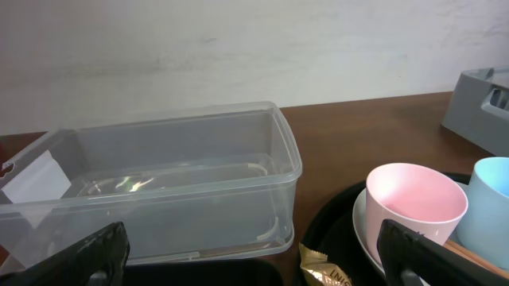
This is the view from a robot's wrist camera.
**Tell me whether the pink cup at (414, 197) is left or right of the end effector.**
right

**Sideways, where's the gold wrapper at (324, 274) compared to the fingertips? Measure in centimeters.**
right by 6.1

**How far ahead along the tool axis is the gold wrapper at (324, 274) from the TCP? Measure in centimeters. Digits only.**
8.1

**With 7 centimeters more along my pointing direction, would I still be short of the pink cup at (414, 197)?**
yes

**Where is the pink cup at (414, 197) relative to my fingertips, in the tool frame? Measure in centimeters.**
right by 15.7, down by 8.5, forward by 13.1

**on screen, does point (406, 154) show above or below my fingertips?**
above

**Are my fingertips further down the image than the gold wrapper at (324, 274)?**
no

